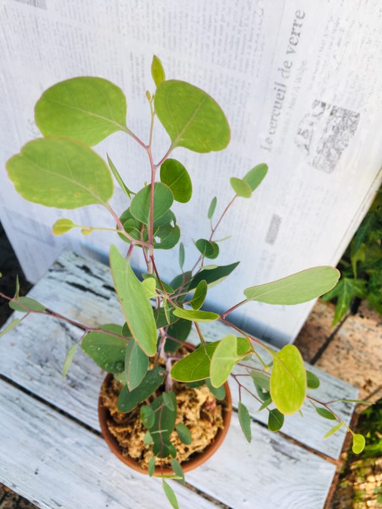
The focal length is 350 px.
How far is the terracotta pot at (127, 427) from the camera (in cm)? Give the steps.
Edges: (98, 420), (230, 420)
Actual size ~ 22.1 cm
Size in pixels = 230 - 98 = 132 px
Depth = focal length * actual size / size in pixels = 350 * 22.1 / 132 = 58.6 cm
